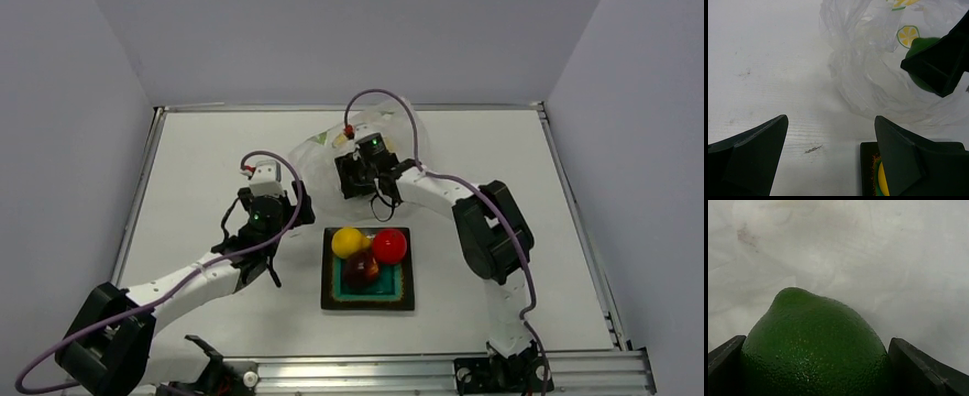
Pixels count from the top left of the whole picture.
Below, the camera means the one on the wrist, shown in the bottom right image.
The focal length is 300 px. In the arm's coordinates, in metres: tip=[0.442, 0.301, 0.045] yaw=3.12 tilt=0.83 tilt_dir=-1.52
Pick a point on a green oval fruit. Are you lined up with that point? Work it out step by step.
Green oval fruit: at (817, 386)
Spot straight below the gripper: (818, 343)
Offset right in the image ≈ 0.005 m
Offset up in the image ≈ -0.005 m
Image right, in the arm's axes = (cos(yaw), sin(yaw)) = (cos(3.12), sin(3.12)) = (-1.000, 0.022)
Image up, in the arm's axes = (-sin(yaw), cos(yaw)) = (-0.022, -1.000)
Move = offset right × image right + offset up × image up = 0.005 × (-1.000, 0.022) + (-0.005) × (-0.022, -1.000) = (-0.005, 0.005) m
New position = tip + move = (0.442, 0.301) + (-0.005, 0.005) = (0.437, 0.306) m
Length of the move = √((-0.005)² + 0.005²) = 0.007 m
Lined up (within 0.02 m)? 0.007 < 0.02, so yes
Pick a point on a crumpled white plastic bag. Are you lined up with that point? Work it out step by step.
Crumpled white plastic bag: at (882, 220)
Spot straight below the gripper: (818, 343)
Offset right in the image ≈ 0.035 m
Offset up in the image ≈ 0.067 m
Image right, in the arm's axes = (cos(yaw), sin(yaw)) = (cos(3.12), sin(3.12)) = (-1.000, 0.022)
Image up, in the arm's axes = (-sin(yaw), cos(yaw)) = (-0.022, -1.000)
Move = offset right × image right + offset up × image up = 0.035 × (-1.000, 0.022) + 0.067 × (-0.022, -1.000) = (-0.036, -0.066) m
New position = tip + move = (0.442, 0.301) + (-0.036, -0.066) = (0.406, 0.235) m
Length of the move = √((-0.036)² + (-0.066)²) = 0.075 m
Lined up (within 0.02 m)? 0.075 ≥ 0.02, so no
